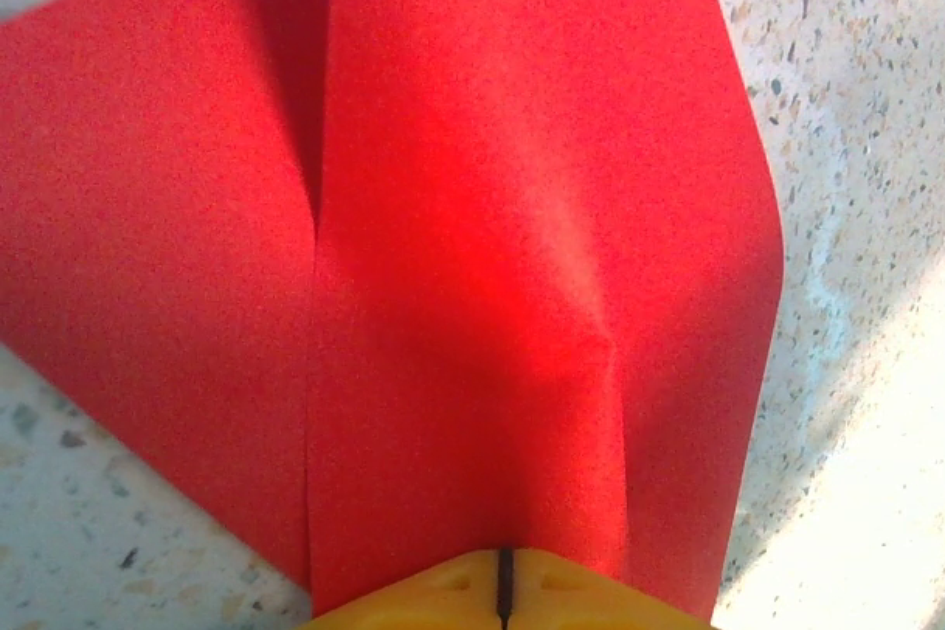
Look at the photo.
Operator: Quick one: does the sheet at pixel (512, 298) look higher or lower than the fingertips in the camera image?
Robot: In the camera image, the sheet at pixel (512, 298) appears higher than the fingertips.
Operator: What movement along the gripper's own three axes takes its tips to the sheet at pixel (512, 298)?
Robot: 0.1 cm to the right, 4.5 cm up and 0.5 cm forward in the hand's frame.
